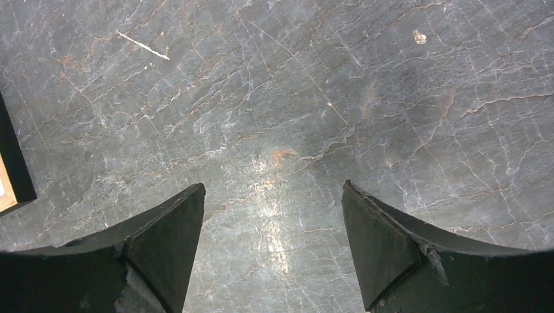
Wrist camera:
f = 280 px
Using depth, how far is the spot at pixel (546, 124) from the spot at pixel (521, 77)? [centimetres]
3.1

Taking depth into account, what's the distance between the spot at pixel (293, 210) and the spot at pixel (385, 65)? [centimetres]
12.4

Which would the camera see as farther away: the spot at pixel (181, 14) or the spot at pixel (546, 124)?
spot at pixel (181, 14)

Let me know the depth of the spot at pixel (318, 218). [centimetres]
21.6

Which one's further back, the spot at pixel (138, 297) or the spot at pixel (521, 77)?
spot at pixel (521, 77)

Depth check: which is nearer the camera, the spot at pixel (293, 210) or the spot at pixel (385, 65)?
spot at pixel (385, 65)

